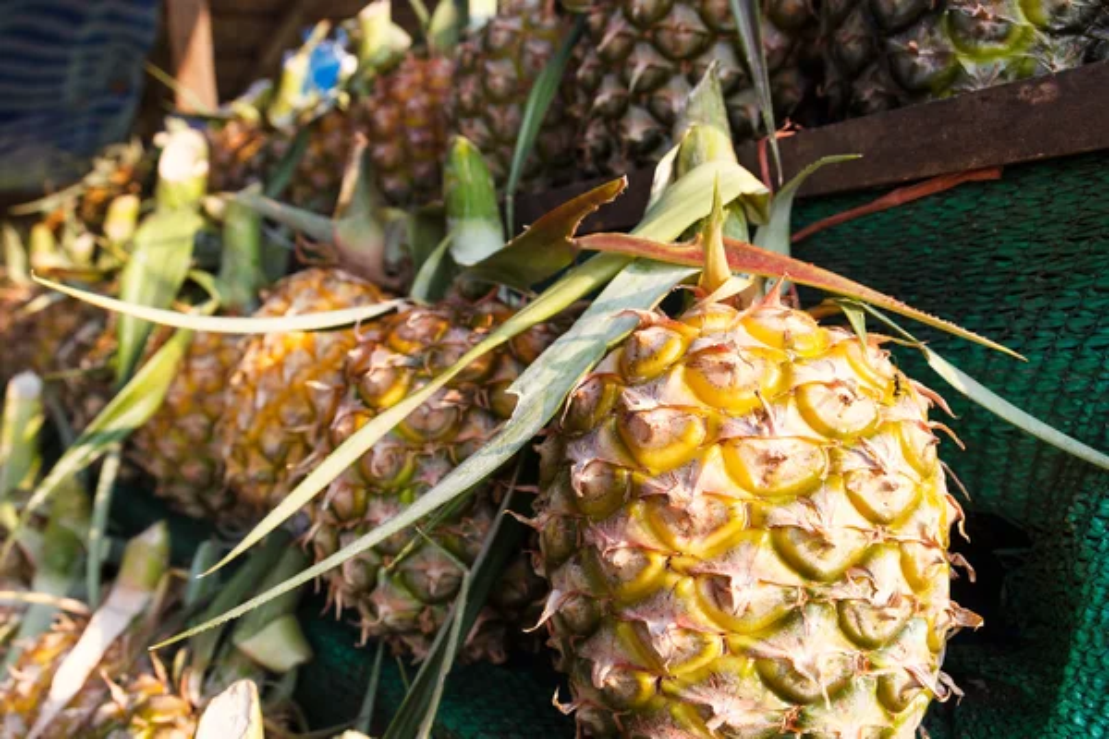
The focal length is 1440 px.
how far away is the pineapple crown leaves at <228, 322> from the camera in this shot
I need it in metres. 0.493 metres
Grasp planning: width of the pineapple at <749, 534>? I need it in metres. 0.116 metres
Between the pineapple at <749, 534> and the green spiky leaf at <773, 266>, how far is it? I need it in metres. 0.091 metres
